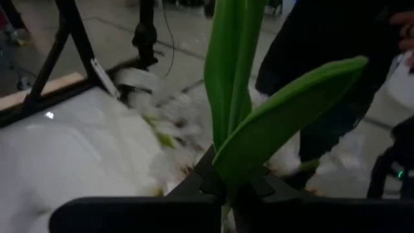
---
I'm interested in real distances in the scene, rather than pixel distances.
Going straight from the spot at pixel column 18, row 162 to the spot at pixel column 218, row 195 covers 64 cm.
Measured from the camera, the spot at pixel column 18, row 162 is 50 cm away.
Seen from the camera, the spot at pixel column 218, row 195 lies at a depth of 6 cm.
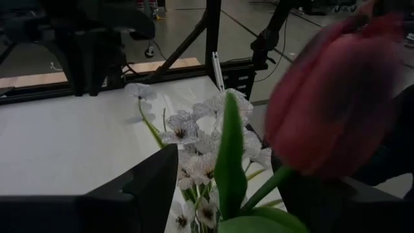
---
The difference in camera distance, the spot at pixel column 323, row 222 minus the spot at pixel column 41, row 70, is -239 cm.
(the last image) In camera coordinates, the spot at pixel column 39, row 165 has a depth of 50 cm.
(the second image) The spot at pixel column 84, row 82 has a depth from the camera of 28 cm.
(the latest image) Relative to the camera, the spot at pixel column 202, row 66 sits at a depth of 90 cm.
